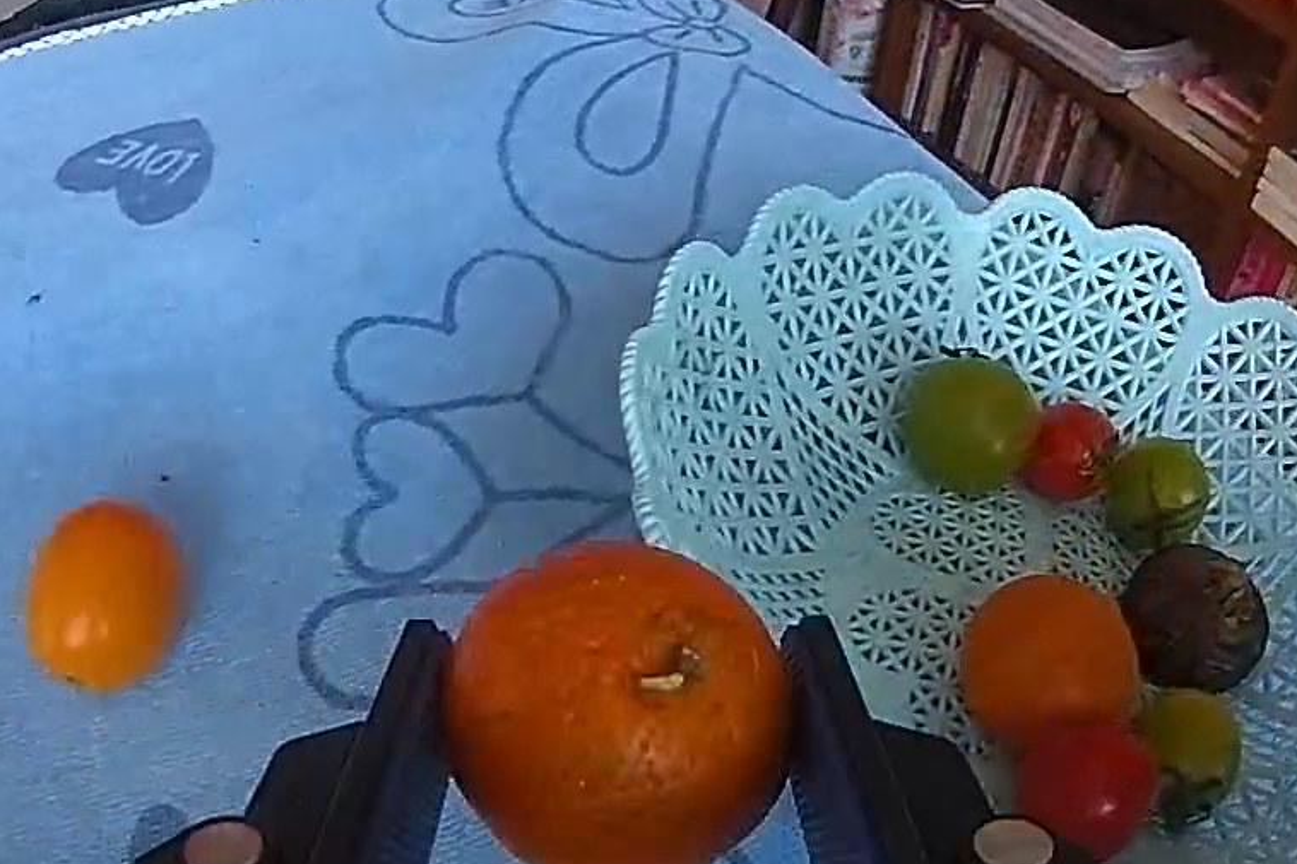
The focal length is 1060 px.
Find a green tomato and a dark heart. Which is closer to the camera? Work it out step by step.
Green tomato: at (965, 411), depth ≈ 24.9 cm
Dark heart: at (158, 171), depth ≈ 36.0 cm
Depths: 24.9 < 36.0
Answer: green tomato
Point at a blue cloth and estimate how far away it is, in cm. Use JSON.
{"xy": [308, 264], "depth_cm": 32.2}
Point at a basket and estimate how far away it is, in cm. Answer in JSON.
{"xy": [765, 372], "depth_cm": 25.4}
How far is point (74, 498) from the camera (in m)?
0.249
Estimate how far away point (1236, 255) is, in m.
1.260
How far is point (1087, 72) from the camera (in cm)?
142.8
